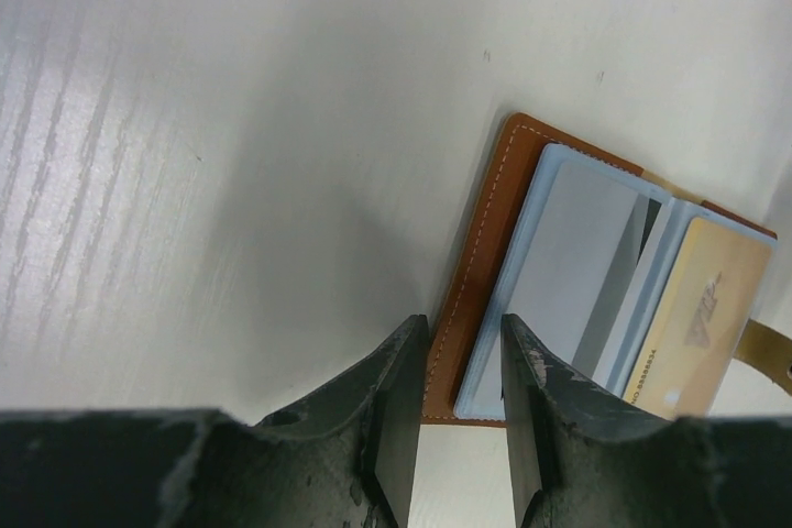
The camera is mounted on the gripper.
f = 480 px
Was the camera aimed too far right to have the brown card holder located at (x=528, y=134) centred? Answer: No
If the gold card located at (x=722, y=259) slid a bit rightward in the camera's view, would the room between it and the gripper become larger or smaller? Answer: Larger
